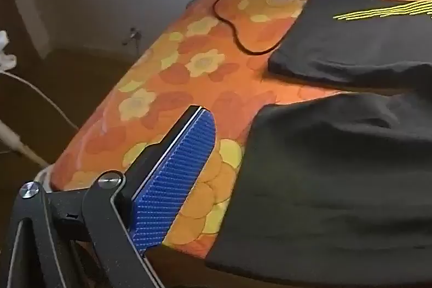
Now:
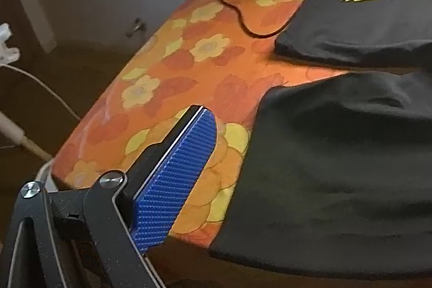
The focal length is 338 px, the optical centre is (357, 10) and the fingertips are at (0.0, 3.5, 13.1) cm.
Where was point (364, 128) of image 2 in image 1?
[354, 148]
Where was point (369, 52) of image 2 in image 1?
[360, 73]
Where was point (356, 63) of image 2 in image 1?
[347, 83]
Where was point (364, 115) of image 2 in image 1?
[355, 135]
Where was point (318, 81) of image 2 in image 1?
[310, 100]
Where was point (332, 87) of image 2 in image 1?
[323, 107]
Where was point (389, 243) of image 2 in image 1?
[378, 257]
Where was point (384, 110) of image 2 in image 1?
[373, 131]
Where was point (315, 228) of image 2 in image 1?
[308, 242]
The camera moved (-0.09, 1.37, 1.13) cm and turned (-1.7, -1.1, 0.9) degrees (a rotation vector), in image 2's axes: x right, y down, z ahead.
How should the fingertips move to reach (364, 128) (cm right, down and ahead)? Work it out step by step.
In image 1: (354, 148)
Lens distortion: small
Corrected for the turn = (354, 148) rotated by (1.7, 1.1, -0.9) degrees = (363, 136)
Disparity in y = 136 - 128 = 8 px, too small to triangulate
Depth ≈ 28.9 cm
Right of the camera ≈ 0.6 cm
Down from the camera ≈ 10.6 cm
Offset = (right, down, depth) - fingertips = (0.6, 10.6, 28.9) - (0.0, 3.5, 13.1) = (0.6, 7.1, 15.8) cm
Between the fingers? no
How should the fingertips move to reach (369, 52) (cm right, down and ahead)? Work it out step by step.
In image 1: (360, 73)
Lens distortion: small
Corrected for the turn = (360, 73) rotated by (1.7, 1.1, -0.9) degrees = (367, 63)
Disparity in y = 63 - 52 = 11 px
Pixels from centre = 63 - 10 = 53 px
Depth = (focal length · move down - pixels from centre · move ahead) / disparity = (338 · 1.37 - 53 · 1.13) / 11 = (463.06 - 59.89) / 11 = 403.17 / 11 = 36.7 cm
Right of the camera = (x - centre x) · depth / focal length = (369 - 357) · 36.7 / 338 = 1.3 cm
Down from the camera = (y - centre y) · depth / focal length = (52 - 10) · 36.7 / 338 = 4.6 cm
Offset = (right, down, depth) - fingertips = (1.3, 4.6, 36.7) - (0.0, 3.5, 13.1) = (1.3, 1.1, 23.6) cm
Between the fingers? no
